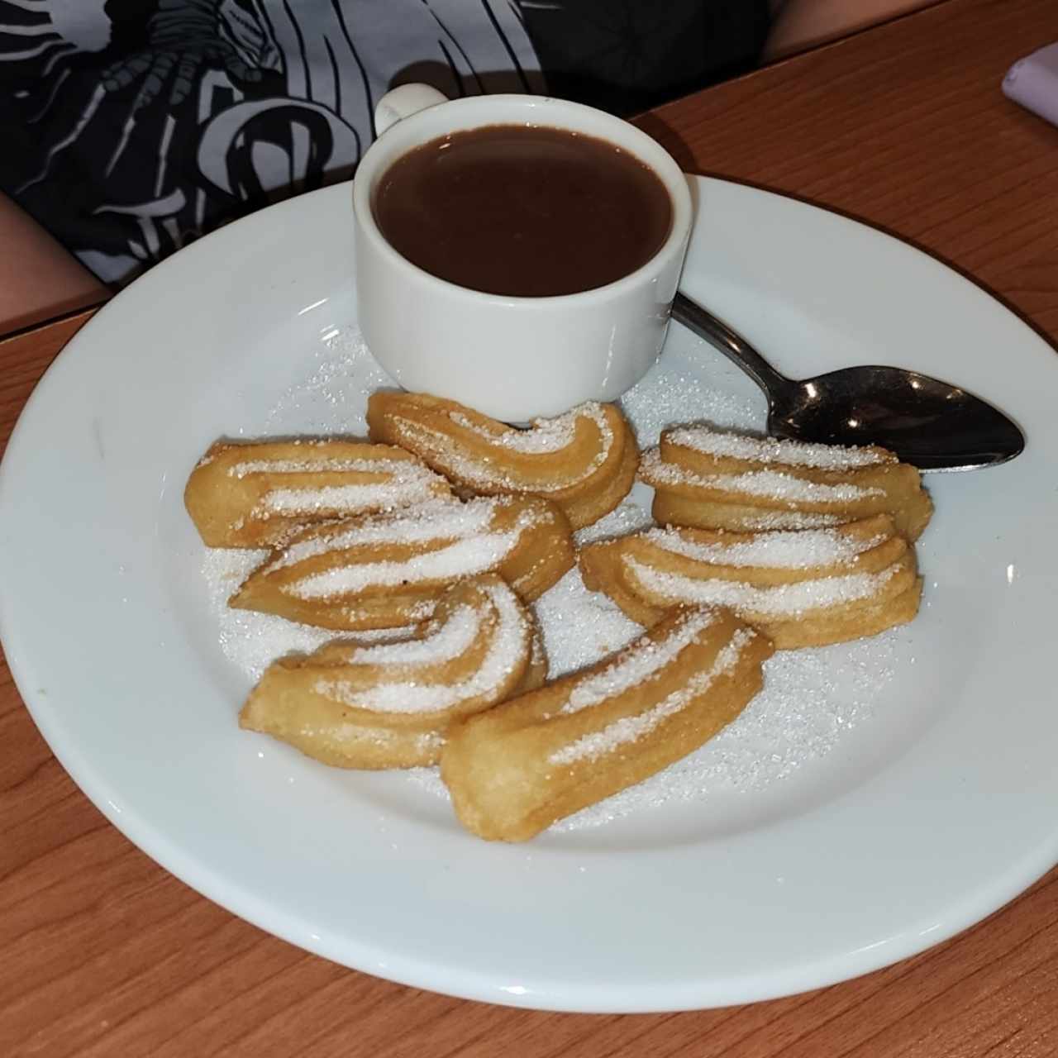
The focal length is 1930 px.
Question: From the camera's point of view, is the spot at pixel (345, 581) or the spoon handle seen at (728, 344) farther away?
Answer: The spoon handle seen at (728, 344), I'd say.

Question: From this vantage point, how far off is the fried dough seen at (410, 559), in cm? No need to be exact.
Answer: Approximately 41 centimetres.

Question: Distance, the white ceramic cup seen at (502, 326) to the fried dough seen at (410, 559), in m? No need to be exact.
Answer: Around 0.06 metres.

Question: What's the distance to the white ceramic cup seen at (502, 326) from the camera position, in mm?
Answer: It's roughly 420 millimetres from the lens.

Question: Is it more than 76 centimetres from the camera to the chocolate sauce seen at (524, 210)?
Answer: No

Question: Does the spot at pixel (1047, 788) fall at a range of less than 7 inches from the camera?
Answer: No

